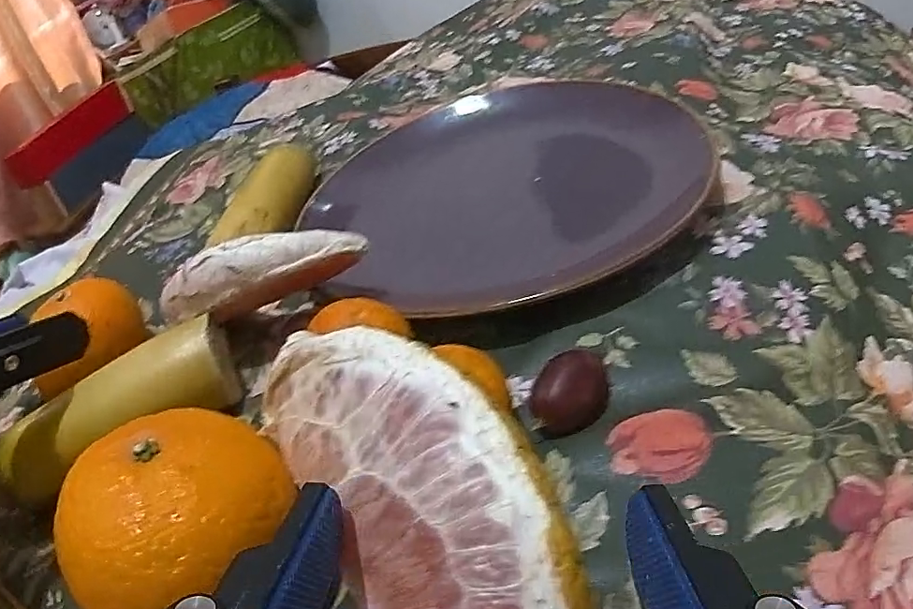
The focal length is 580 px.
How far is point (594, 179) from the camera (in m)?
0.251
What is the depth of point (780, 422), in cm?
14.8
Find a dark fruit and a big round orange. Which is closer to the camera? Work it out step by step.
Dark fruit: pixel (567, 400), depth ≈ 15.7 cm
Big round orange: pixel (161, 502), depth ≈ 10.7 cm
Compare the depths: 10.7 < 15.7
Answer: big round orange
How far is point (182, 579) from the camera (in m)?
0.101
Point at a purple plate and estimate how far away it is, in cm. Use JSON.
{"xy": [521, 193], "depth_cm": 26.1}
